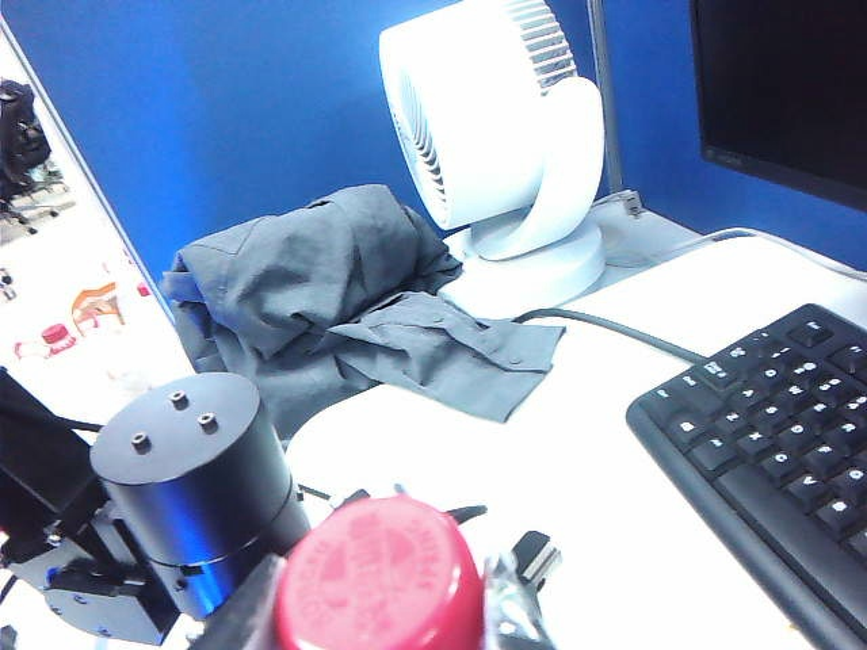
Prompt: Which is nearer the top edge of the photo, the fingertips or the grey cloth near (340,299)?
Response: The grey cloth near (340,299)

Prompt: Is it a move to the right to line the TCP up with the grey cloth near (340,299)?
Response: No

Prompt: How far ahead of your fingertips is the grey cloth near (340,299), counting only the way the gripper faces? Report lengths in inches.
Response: About 15.5 inches

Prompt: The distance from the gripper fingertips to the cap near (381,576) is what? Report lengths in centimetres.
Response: About 0.8 centimetres

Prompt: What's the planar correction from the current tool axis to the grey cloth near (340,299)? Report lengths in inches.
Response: Left: 3.4 inches, down: 6.9 inches

